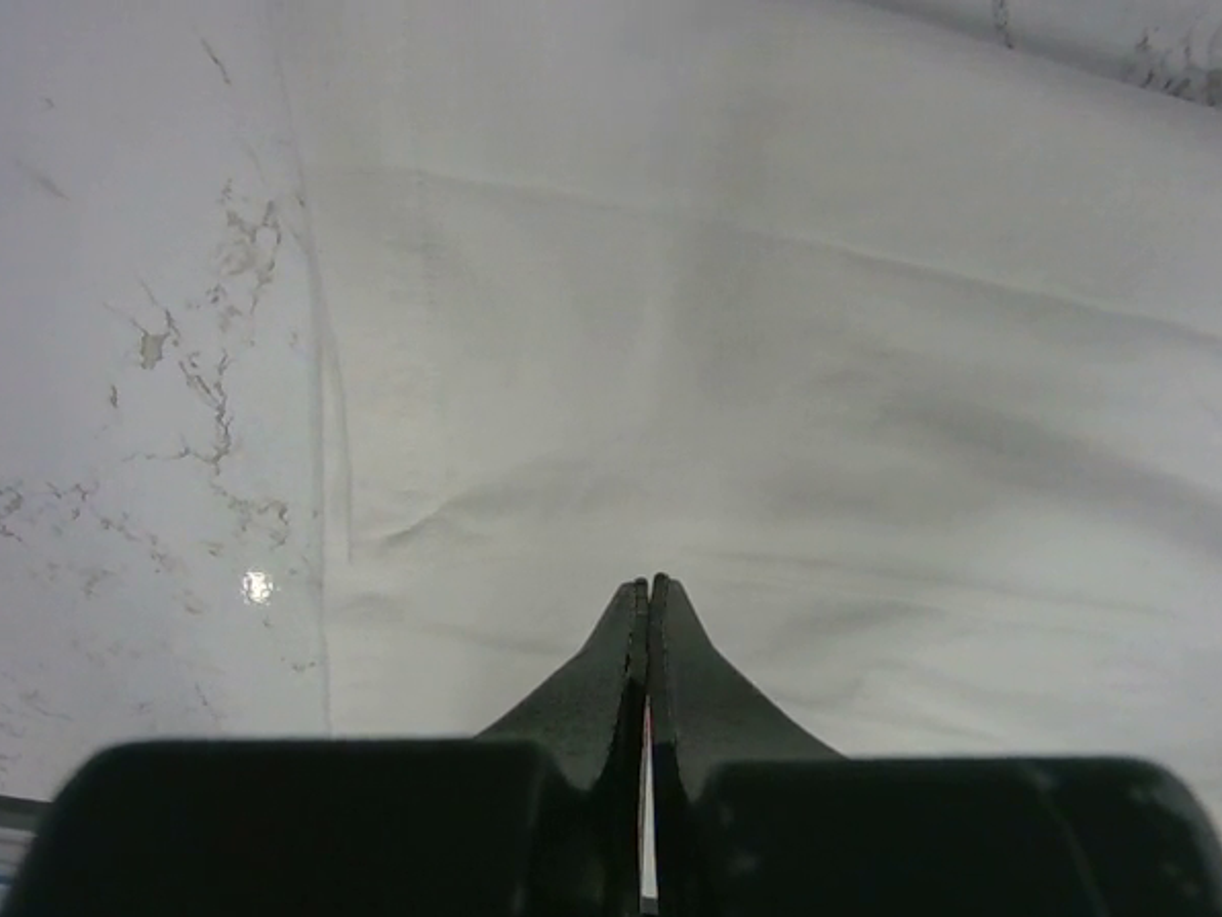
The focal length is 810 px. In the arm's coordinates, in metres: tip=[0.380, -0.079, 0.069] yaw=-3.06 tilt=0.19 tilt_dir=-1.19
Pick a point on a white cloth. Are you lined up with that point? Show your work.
White cloth: at (858, 319)
Going straight down, the gripper lands at: (664, 421)
Error right in the image ≈ 0.041 m
Error up in the image ≈ 0.029 m
Image right, in the arm's axes = (cos(yaw), sin(yaw)) = (cos(-3.06), sin(-3.06)) = (-0.997, -0.082)
Image up, in the arm's axes = (-sin(yaw), cos(yaw)) = (0.082, -0.997)
Move = error right * image right + error up * image up = 0.041 * (-0.997, -0.082) + 0.029 * (0.082, -0.997) = (-0.038, -0.032) m
Goal = tip + move = (0.380, -0.079) + (-0.038, -0.032) = (0.342, -0.111) m
Length of the move = sqrt((-0.038)^2 + (-0.032)^2) = 0.050 m
Lined up (within 0.02 m)? 0.050 >= 0.02, so no
